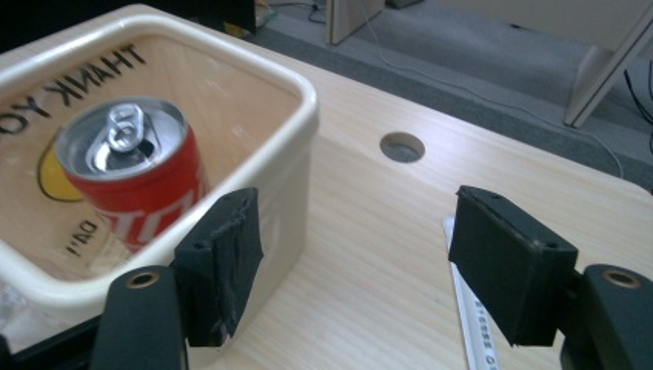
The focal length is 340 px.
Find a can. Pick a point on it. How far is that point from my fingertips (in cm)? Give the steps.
Where the fingertips would meet: pixel (352, 204), depth ≈ 11.2 cm
Can: pixel (128, 153), depth ≈ 14.6 cm
Ahead = object depth − fingertip depth = 14.6 − 11.2 = 3.4 cm
Right of the fingertips ≈ -9.5 cm
Down from the fingertips ≈ -2.0 cm
Straight-line distance = √(ahead² + right² + down²) = √(3.4² + (-9.5)² + (-2.0)²) = 10.3 cm
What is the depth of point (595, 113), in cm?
145.4
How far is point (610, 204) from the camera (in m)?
0.330
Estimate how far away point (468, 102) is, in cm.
147.8
